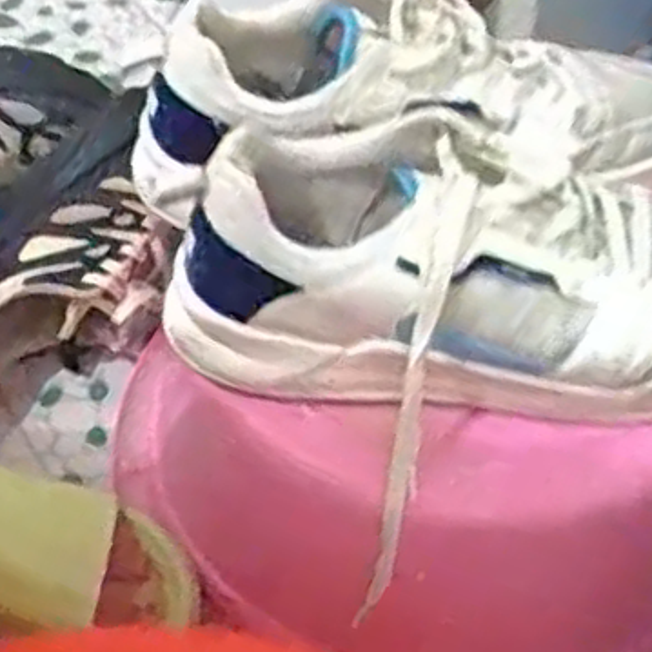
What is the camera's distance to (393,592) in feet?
2.164

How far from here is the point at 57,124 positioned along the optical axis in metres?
0.800

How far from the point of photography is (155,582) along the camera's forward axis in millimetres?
598

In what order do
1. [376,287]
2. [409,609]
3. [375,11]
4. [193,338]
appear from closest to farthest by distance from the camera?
[376,287], [193,338], [375,11], [409,609]

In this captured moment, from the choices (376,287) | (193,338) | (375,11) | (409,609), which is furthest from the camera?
(409,609)

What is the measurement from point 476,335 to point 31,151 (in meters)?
0.428

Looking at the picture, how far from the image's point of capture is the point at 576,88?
23.87 inches

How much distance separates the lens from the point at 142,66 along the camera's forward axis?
56.0cm

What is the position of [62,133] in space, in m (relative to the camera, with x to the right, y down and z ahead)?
(-0.190, -0.139, 0.798)

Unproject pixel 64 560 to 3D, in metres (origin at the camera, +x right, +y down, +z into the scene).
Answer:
(-0.140, 0.126, 0.585)

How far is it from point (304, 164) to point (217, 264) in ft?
0.243

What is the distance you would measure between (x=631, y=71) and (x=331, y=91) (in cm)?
18.6

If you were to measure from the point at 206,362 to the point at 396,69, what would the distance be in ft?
0.541

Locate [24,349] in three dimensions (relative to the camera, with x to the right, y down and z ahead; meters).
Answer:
(-0.208, 0.016, 0.756)

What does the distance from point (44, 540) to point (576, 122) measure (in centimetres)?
35.8

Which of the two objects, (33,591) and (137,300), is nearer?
(33,591)

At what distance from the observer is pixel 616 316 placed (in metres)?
0.512

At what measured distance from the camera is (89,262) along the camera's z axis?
2.336 ft

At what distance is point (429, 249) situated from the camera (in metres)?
0.472

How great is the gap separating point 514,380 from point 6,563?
0.283 meters

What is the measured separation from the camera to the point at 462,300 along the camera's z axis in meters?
0.490

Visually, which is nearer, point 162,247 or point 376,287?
point 376,287

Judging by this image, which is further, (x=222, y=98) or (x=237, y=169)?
(x=222, y=98)
